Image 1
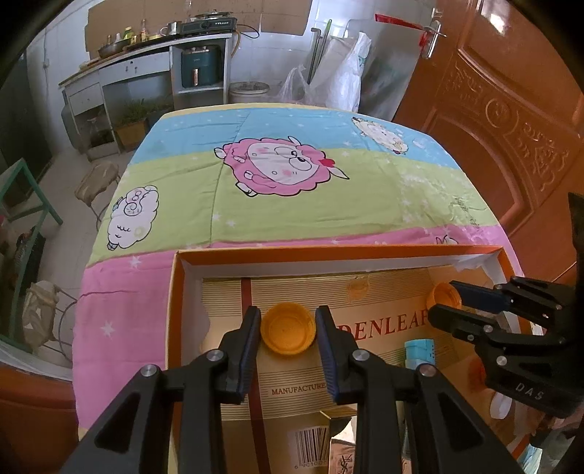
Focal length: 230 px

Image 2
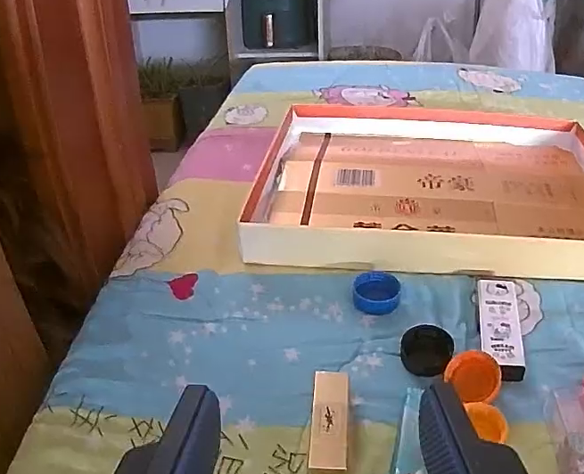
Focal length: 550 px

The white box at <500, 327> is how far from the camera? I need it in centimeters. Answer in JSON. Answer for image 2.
{"result_cm": 30.3}
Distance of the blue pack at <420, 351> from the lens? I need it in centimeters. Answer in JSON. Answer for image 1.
{"result_cm": 11.0}
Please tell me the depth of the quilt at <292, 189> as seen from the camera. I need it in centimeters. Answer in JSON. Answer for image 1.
{"result_cm": 19.5}
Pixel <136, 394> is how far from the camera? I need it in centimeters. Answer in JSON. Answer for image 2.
{"result_cm": 28.6}
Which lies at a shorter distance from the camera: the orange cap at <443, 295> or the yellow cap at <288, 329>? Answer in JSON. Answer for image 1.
{"result": "yellow cap"}
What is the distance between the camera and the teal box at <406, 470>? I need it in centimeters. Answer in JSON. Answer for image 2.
{"result_cm": 23.0}
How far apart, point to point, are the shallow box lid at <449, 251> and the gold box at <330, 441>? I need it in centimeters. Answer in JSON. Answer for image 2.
{"result_cm": 16.3}
